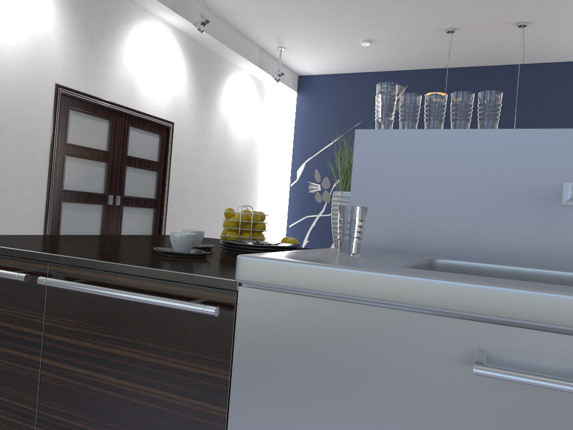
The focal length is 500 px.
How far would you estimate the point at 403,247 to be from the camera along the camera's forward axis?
61.9 inches

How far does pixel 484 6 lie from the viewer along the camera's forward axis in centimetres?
552

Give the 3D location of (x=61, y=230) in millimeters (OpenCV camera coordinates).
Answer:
(-2180, 155, 4816)

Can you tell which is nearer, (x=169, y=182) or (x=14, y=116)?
(x=14, y=116)

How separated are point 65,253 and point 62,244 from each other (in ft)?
0.91

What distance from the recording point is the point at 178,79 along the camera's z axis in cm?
623

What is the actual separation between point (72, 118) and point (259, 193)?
3943mm

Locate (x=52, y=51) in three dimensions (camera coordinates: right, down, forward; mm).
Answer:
(-2140, -1494, 4546)

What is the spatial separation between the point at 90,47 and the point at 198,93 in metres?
1.87

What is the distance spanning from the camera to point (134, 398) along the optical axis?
1.11m

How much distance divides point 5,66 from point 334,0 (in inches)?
137

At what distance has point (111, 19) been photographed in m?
5.16

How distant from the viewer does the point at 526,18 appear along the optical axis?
18.9 ft

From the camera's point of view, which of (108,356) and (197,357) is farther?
(108,356)

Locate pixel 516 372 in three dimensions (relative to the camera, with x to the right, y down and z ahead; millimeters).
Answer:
(348, 238, 752)

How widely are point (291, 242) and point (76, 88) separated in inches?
145

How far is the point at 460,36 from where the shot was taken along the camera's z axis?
6.43 m

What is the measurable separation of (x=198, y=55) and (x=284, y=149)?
9.72ft

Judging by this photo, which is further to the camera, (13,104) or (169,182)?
(169,182)

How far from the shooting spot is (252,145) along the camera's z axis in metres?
8.04

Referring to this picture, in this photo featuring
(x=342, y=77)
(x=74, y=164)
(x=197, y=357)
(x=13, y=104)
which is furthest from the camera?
(x=342, y=77)

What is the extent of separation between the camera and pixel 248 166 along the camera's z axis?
7.99 meters

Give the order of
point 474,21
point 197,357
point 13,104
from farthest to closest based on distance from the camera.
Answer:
point 474,21, point 13,104, point 197,357
